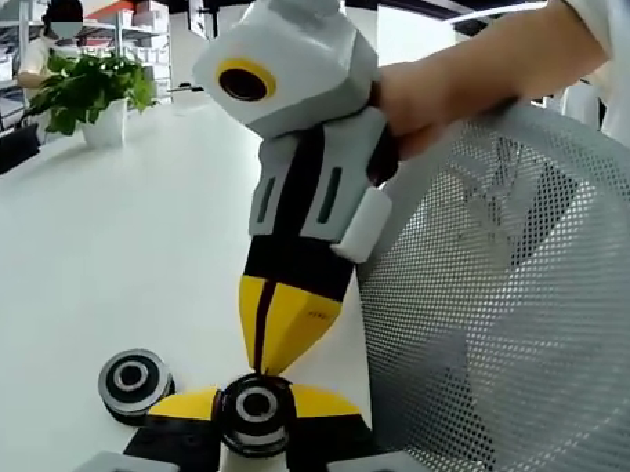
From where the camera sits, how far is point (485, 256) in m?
0.176

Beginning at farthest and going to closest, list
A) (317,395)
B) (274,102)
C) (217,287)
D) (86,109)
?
(86,109)
(217,287)
(274,102)
(317,395)

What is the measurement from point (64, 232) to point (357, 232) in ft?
1.129

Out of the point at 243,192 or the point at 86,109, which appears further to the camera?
the point at 86,109

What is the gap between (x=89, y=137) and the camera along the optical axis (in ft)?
1.967

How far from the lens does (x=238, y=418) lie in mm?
107

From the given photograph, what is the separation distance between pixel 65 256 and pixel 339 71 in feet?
0.988

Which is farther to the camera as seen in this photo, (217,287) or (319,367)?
(217,287)

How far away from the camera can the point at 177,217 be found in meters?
0.305

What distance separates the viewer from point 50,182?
406mm

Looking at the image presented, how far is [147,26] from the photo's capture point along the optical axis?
285.4cm

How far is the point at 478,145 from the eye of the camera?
20.6 centimetres

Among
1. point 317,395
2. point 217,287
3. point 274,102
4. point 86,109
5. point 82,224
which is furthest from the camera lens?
point 86,109

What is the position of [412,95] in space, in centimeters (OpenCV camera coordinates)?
(5.8, -7.9, 14.6)

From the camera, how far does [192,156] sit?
511mm

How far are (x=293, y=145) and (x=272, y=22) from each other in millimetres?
72

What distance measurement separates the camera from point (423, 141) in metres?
0.177

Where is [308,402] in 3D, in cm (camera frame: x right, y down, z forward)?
(0.0, 5.9, 9.3)

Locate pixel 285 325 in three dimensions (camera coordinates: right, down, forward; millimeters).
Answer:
(-12, 38, 122)

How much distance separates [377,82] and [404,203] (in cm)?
15.0

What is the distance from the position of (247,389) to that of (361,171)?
0.110 metres

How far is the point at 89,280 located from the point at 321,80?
240mm

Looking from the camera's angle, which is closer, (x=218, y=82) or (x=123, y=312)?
(x=218, y=82)
